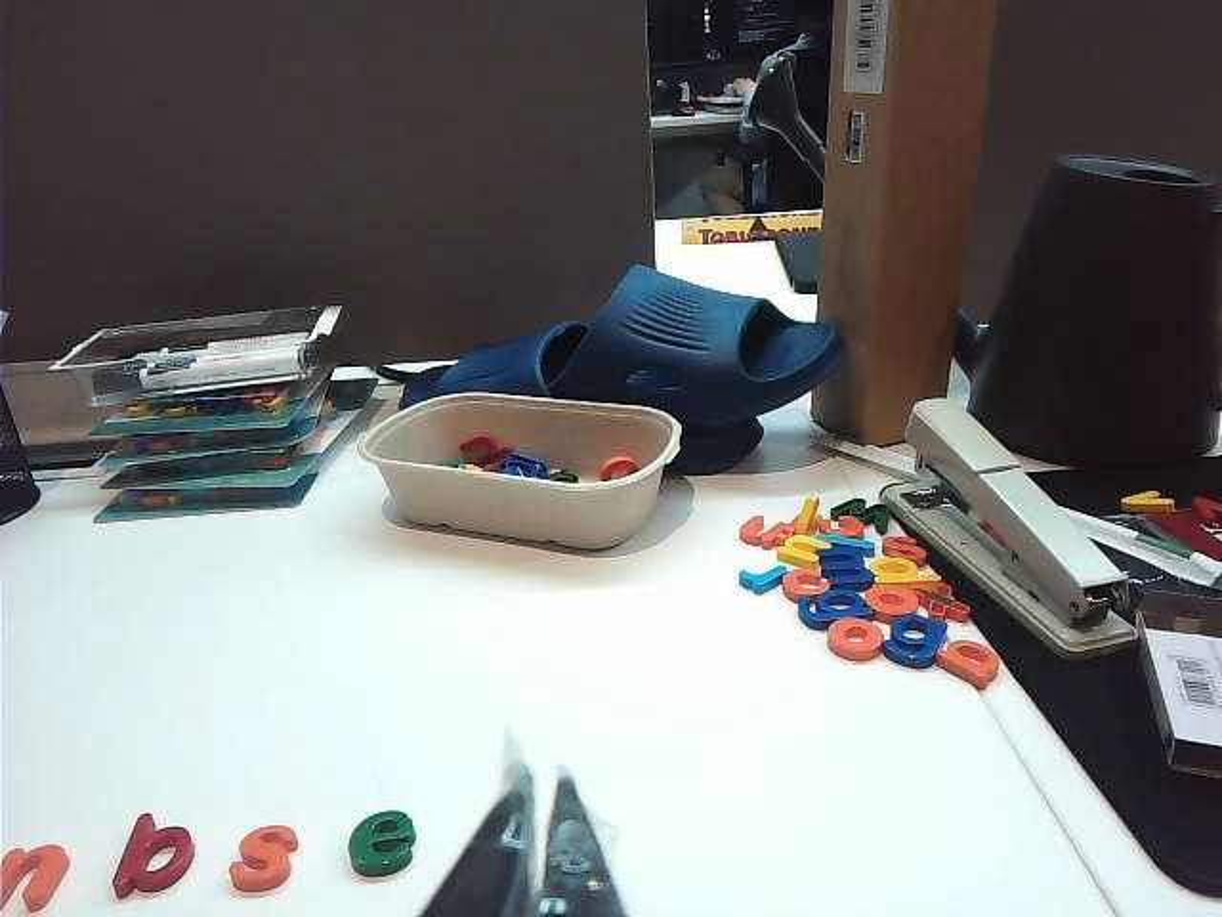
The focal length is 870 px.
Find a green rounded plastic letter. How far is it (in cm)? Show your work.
Location: (380, 841)
Endpoints: (348, 844), (413, 844)
Apparent size = 413 - 348 = 65 px
Actual size ≈ 2.2 cm
Depth = focal length * actual size / apparent size = 870 * 2.2 / 65 = 29.4 cm
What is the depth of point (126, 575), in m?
0.49
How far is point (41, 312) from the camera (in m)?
0.70
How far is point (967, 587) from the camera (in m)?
0.43
